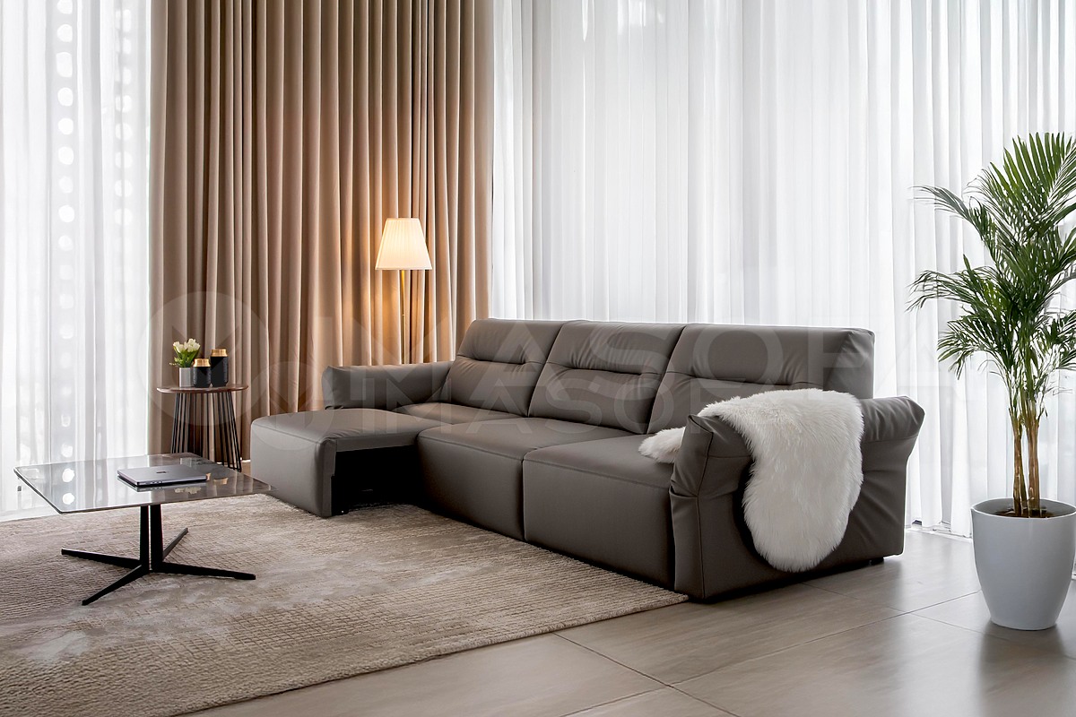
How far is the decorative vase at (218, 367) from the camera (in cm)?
630.4
